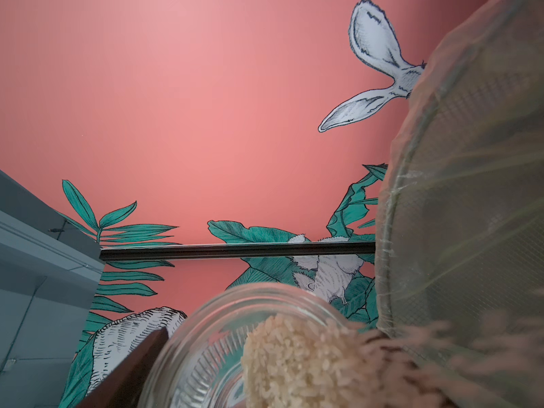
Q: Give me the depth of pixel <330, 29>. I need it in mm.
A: 268
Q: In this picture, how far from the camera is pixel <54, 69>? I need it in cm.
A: 30.6
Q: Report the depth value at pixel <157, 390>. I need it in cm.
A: 7.6
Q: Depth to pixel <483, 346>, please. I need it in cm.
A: 16.1
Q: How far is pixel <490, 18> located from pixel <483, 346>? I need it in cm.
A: 18.3
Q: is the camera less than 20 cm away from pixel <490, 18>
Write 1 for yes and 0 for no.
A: 1
